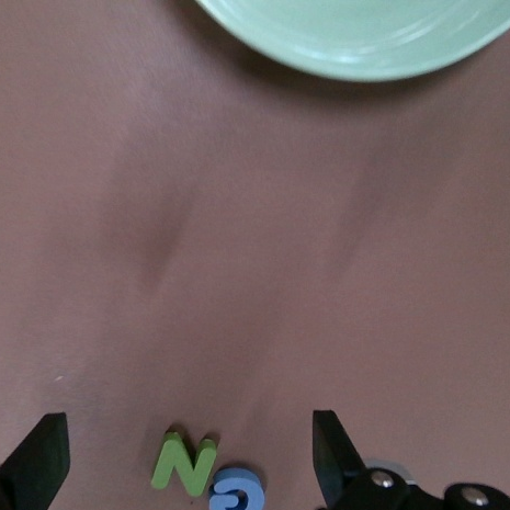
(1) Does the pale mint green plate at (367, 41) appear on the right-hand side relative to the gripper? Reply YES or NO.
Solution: YES
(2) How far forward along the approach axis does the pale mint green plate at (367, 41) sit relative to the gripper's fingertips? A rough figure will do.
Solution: Estimated 0.04 m.
